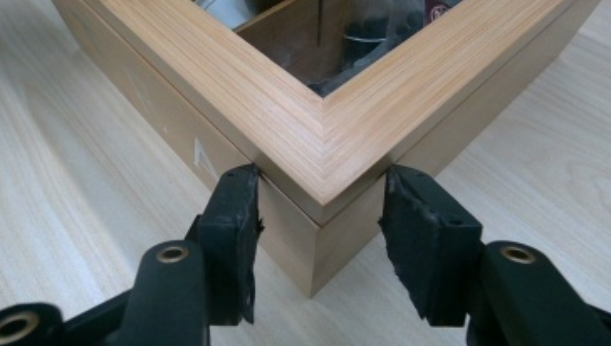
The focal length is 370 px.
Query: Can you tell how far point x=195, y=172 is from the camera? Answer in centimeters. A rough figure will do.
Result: 18 centimeters
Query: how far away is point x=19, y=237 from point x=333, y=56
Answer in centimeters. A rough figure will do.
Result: 18 centimeters
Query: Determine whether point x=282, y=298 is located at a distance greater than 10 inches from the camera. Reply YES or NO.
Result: NO
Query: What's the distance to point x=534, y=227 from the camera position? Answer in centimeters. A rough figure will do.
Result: 18 centimeters
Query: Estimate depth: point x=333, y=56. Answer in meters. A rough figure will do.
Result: 0.20 meters
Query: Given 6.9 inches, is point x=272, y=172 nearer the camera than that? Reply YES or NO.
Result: YES
